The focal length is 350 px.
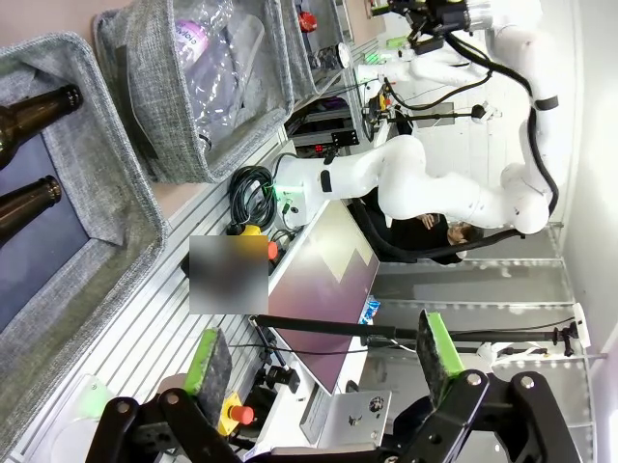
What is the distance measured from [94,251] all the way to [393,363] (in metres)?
3.05

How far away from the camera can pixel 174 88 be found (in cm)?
29.1

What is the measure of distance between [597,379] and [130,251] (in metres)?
3.75

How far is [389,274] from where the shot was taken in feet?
12.43

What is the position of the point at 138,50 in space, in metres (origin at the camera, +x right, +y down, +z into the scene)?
(-0.161, -0.175, 0.269)

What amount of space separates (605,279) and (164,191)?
3.48 m

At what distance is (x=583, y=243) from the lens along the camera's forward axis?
9.152 ft

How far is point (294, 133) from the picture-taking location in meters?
2.31

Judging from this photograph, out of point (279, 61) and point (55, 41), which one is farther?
point (279, 61)

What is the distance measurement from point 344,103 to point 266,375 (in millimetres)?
1741

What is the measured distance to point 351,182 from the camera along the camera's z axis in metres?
0.85

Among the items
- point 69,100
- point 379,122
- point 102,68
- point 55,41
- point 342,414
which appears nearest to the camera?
point 55,41

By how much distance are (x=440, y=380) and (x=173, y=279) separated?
59.4cm

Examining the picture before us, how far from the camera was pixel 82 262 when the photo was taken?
29.1 centimetres

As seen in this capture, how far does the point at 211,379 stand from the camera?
0.359ft

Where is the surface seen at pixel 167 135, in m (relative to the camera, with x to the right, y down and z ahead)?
(-0.142, -0.102, 0.322)

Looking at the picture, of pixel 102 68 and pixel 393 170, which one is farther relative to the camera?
pixel 393 170

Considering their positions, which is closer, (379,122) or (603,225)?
(379,122)

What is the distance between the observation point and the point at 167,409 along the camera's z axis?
3.38 inches

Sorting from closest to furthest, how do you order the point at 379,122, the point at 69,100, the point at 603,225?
the point at 69,100
the point at 379,122
the point at 603,225

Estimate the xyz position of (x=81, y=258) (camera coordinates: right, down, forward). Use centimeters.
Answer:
(-22.2, 2.1, 29.0)

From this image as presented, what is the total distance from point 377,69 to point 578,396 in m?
3.23

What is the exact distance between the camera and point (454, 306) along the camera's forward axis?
10.722 feet
